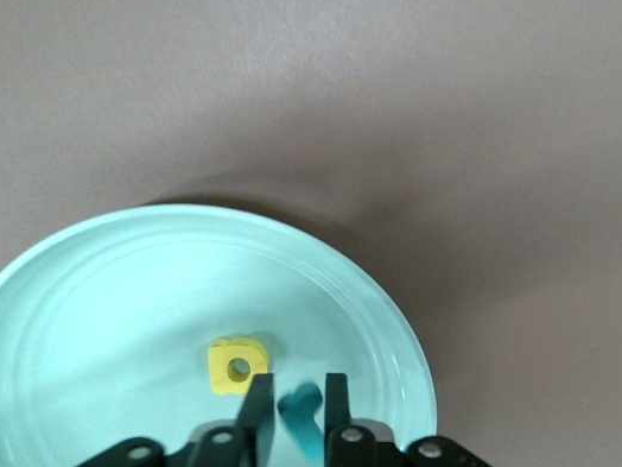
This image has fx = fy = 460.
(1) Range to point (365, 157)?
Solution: 0.187 m
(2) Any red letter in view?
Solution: No
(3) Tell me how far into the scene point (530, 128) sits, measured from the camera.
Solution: 0.184 m
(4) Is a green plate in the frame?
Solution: Yes
